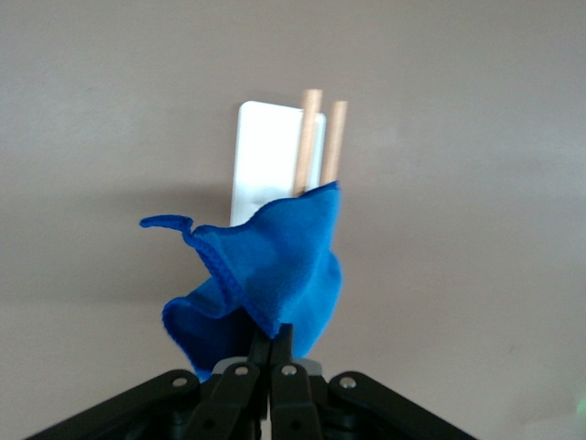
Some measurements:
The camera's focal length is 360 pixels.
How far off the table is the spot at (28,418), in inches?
0 inches
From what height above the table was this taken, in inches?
17 inches
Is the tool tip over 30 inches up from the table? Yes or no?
no
